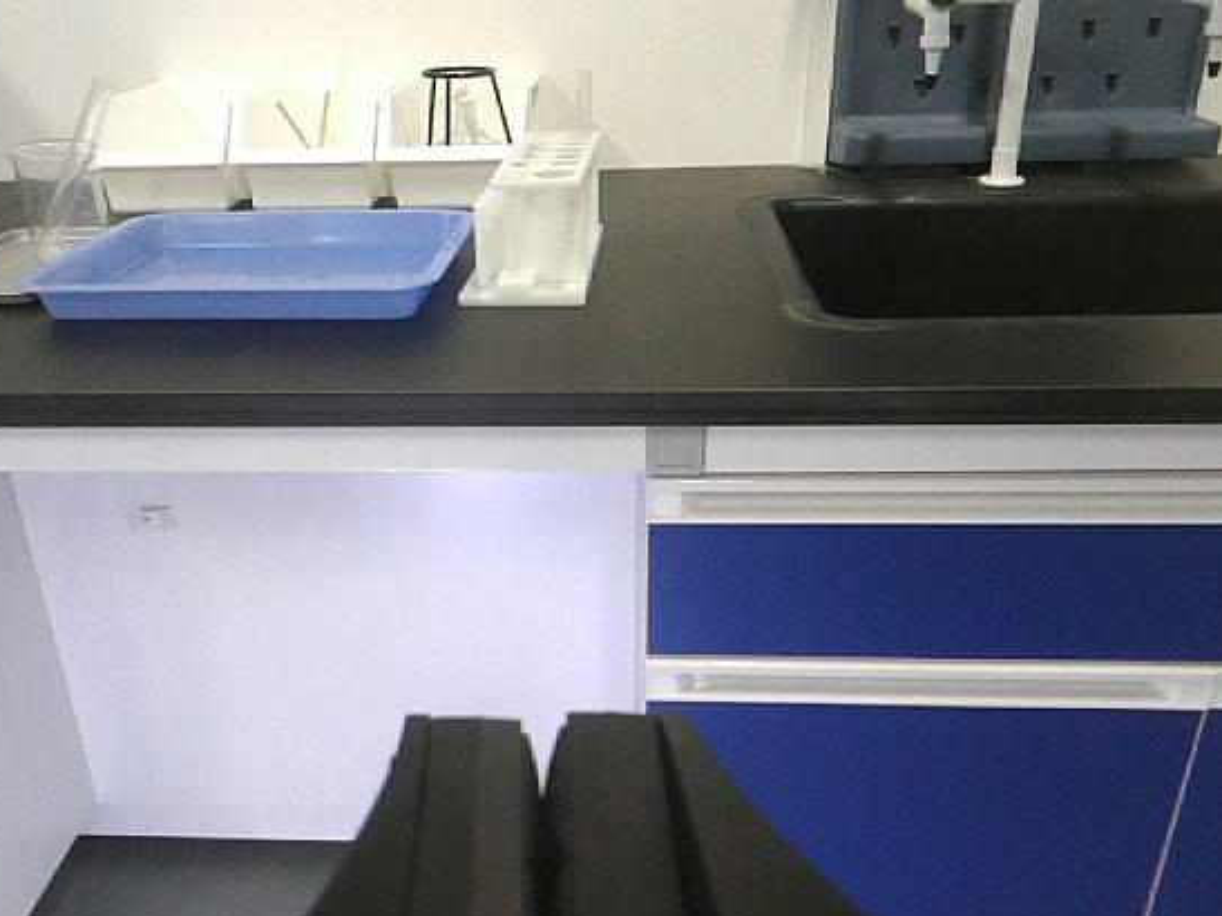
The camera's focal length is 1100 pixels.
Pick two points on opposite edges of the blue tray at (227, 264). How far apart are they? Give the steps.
Actual size ≈ 32.5 cm
Edge pixels: (50, 264), (447, 264)
Size in the image = 447 − 50 = 397 px
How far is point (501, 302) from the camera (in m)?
0.850
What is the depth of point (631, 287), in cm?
88.3
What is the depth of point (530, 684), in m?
1.241
